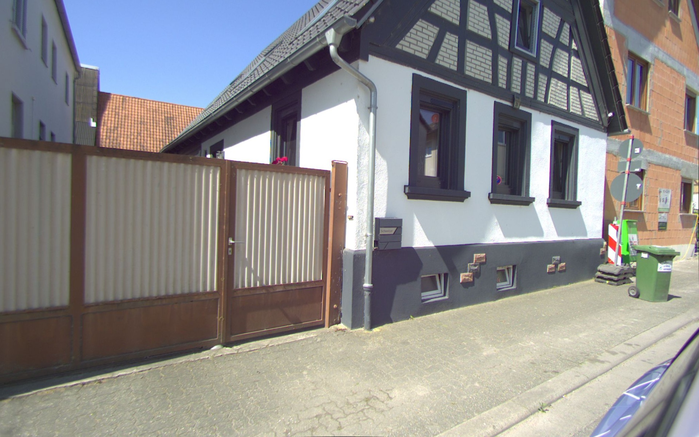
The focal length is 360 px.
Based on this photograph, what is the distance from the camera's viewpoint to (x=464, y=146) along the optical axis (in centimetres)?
534

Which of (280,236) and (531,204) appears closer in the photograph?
(280,236)

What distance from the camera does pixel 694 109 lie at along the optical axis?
42.9 feet

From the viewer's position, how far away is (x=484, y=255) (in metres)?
5.59

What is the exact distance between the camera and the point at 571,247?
7241 millimetres

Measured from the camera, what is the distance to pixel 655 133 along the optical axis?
10662mm

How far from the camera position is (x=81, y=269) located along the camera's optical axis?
300 centimetres

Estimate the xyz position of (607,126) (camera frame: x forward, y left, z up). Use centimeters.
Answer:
(801, -582, 187)

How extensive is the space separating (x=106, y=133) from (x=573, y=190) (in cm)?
2746

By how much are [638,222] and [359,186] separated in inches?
395

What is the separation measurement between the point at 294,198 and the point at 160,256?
1.47m

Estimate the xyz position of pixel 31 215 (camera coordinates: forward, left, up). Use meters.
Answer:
(2.80, 2.44, -0.01)

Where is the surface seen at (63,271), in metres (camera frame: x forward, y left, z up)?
(2.92, 2.27, -0.44)

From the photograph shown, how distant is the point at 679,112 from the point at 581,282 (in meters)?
8.65

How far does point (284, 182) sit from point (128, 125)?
26948 millimetres

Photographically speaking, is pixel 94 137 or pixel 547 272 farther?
pixel 94 137

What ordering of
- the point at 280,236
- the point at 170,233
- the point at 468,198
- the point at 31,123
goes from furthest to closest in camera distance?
the point at 31,123 → the point at 468,198 → the point at 280,236 → the point at 170,233

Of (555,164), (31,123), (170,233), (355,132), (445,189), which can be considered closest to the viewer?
(170,233)

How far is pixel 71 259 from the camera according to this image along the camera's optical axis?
295 cm

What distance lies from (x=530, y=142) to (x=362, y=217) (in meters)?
3.84

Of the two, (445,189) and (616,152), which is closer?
(445,189)

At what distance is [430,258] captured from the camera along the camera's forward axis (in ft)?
16.2

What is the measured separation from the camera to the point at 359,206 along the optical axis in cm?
433
